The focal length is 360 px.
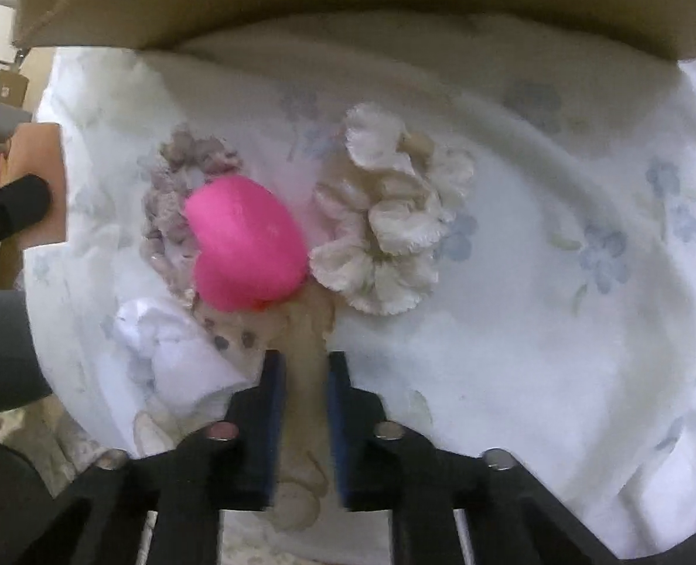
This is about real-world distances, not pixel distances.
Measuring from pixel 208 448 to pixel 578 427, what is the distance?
11.7 centimetres

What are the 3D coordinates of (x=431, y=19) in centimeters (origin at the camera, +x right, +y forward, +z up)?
(3.5, 10.8, 9.8)

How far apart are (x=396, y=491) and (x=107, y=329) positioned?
0.586ft

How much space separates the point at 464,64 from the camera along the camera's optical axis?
107 mm

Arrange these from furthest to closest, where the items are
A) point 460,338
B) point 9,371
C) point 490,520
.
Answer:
point 9,371
point 460,338
point 490,520

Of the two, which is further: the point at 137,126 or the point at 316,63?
the point at 137,126

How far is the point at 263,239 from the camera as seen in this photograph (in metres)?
0.106

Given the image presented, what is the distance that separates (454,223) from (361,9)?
0.094 metres

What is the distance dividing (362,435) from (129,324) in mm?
106

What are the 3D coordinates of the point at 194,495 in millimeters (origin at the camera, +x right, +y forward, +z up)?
(-29, 57, -43)

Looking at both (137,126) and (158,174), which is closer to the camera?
(158,174)

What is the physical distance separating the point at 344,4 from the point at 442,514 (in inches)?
6.41

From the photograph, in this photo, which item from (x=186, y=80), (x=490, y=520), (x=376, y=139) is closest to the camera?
(x=490, y=520)

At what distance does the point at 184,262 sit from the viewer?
0.148 m

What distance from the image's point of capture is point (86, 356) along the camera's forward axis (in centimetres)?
18.0

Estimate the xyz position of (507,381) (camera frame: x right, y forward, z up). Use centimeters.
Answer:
(5.4, 11.0, -3.3)

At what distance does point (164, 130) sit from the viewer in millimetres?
152

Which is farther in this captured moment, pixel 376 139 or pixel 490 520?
pixel 376 139

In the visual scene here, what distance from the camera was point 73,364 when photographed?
18.8 centimetres

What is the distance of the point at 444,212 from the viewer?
0.381 feet

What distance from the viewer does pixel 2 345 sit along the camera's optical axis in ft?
0.640

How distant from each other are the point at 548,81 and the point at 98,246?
0.237 m

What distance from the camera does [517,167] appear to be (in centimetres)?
10.7
